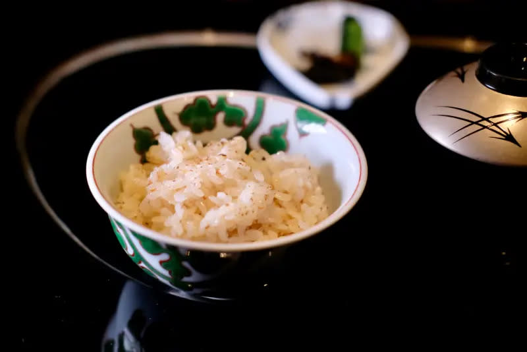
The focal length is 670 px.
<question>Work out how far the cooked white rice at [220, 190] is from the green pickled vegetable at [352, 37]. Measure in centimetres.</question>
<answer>22.1</answer>
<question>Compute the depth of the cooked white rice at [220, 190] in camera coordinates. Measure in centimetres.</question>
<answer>27.6</answer>
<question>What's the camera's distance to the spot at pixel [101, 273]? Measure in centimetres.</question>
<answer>27.9</answer>
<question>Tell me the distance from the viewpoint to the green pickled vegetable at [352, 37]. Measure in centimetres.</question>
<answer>45.7</answer>
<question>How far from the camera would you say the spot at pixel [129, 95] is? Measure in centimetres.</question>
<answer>37.7</answer>
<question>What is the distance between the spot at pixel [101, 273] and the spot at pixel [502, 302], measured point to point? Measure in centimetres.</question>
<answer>16.4</answer>
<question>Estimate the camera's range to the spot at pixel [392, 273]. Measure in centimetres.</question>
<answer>28.1</answer>
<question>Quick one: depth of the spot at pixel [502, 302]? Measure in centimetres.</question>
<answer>27.1</answer>
